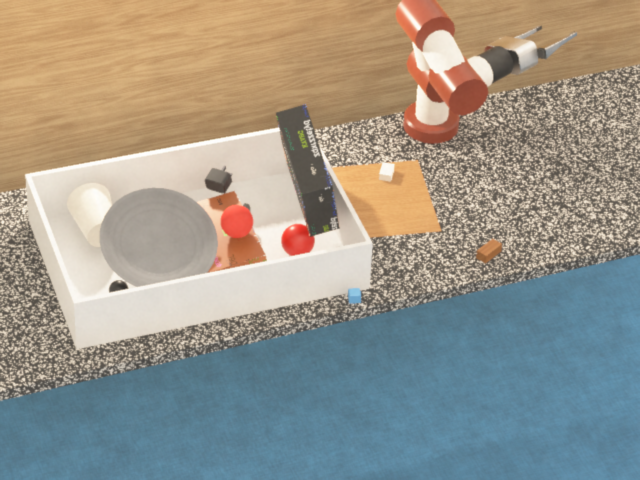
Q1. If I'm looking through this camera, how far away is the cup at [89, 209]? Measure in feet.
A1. 14.3 feet

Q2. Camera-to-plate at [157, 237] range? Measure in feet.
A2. 14.1 feet

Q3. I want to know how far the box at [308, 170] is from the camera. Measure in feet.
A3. 13.9 feet

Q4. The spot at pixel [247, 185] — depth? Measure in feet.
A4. 15.0 feet

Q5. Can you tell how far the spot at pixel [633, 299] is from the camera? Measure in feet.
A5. 17.6 feet

